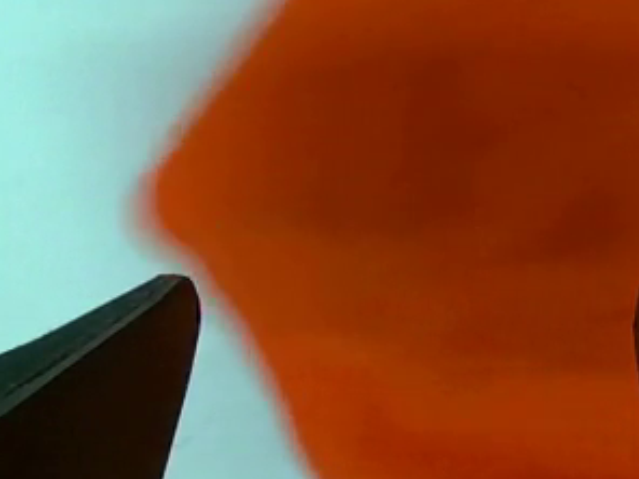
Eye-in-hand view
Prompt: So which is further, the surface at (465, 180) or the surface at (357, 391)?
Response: The surface at (357, 391).

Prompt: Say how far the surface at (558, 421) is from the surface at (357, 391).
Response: 2.4 inches.

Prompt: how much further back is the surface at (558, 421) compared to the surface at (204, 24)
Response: 1.6 inches.

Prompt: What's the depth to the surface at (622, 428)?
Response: 9.6 inches.

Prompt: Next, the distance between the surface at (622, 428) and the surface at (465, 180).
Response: 3.7 inches.

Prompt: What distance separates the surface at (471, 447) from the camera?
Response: 10.5 inches.

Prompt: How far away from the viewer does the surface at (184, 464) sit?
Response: 12.6 inches.

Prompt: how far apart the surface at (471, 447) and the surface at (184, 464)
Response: 4.3 inches.

